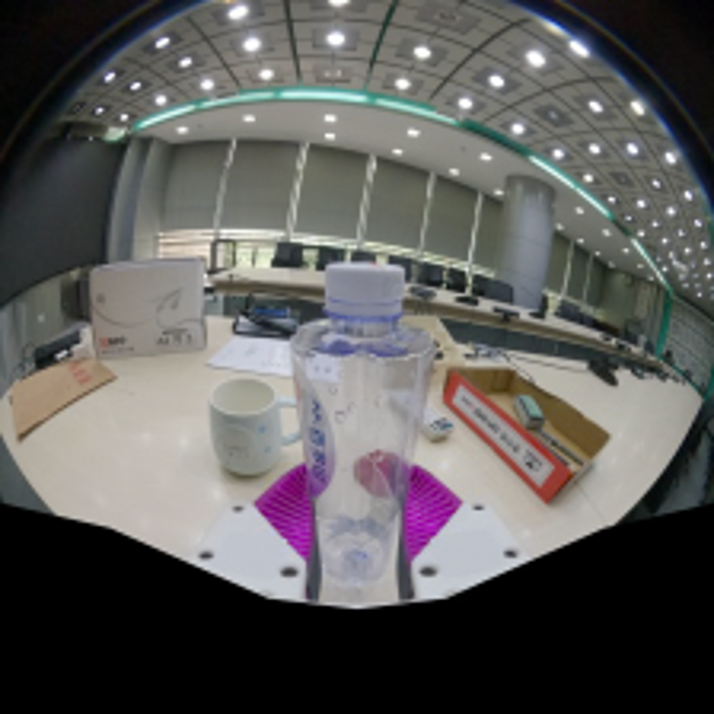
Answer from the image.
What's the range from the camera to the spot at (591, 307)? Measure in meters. 7.16 metres
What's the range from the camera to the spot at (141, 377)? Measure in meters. 0.44 metres
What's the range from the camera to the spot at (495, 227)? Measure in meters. 5.60 metres
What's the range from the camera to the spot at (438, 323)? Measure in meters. 0.73 metres
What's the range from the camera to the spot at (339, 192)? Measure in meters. 4.63 metres
